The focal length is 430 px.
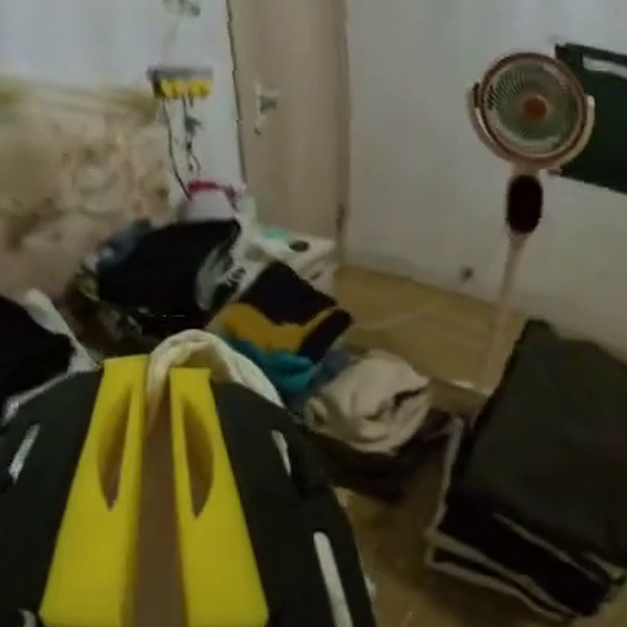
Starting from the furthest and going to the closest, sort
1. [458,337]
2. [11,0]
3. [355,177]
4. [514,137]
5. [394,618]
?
[355,177] → [458,337] → [514,137] → [11,0] → [394,618]

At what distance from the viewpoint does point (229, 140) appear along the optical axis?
1863mm

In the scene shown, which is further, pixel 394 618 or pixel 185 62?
pixel 185 62

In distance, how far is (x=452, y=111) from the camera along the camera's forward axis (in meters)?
2.709

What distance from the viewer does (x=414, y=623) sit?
0.556 meters

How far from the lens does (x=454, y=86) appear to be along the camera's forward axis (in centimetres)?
264.0

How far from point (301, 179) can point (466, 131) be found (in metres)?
1.150

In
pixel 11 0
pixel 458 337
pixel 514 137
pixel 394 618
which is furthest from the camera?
pixel 458 337

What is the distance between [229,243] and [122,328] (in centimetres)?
34.7

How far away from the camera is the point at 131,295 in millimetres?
965

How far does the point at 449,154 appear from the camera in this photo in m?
2.830

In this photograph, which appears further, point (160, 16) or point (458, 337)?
point (458, 337)

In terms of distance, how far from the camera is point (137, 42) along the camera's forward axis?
4.233ft

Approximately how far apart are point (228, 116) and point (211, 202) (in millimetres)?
635

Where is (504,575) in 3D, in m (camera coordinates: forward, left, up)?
(0.579, -0.323, -0.371)

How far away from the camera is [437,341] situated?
2333 millimetres

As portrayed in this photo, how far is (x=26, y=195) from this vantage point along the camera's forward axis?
962 millimetres

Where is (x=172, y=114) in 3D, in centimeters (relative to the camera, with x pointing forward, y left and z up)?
(150.7, 47.8, 76.6)

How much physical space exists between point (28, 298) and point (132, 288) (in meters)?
0.336

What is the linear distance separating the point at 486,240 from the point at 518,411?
2.539m

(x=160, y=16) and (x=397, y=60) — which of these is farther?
(x=397, y=60)

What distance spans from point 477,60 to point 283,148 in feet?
4.664

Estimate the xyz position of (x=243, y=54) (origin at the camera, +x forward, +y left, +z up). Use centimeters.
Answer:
(185.9, 24.0, 121.1)
